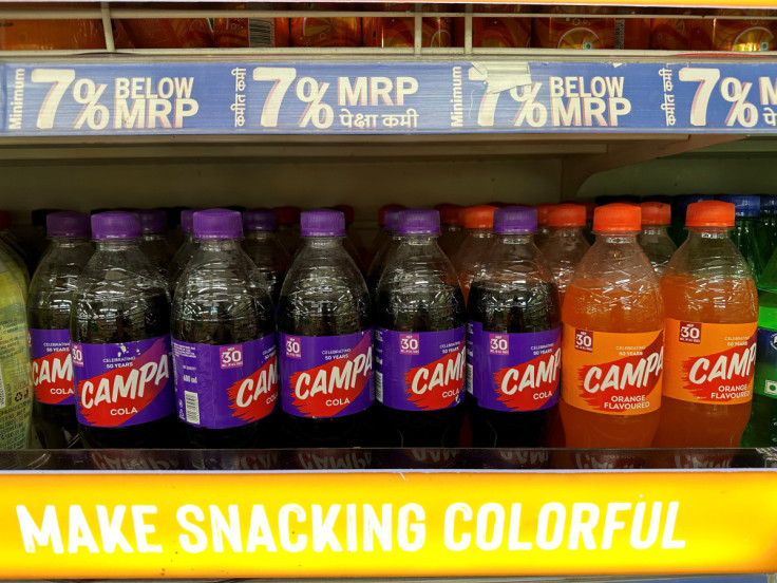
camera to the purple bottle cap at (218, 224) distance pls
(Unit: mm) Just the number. 415
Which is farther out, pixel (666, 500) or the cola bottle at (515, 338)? cola bottle at (515, 338)
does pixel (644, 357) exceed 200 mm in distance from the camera Yep
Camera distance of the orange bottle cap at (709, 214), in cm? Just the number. 44.2
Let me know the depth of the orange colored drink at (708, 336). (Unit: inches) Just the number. 17.1
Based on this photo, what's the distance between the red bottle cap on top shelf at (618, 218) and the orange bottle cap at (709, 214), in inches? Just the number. 2.7
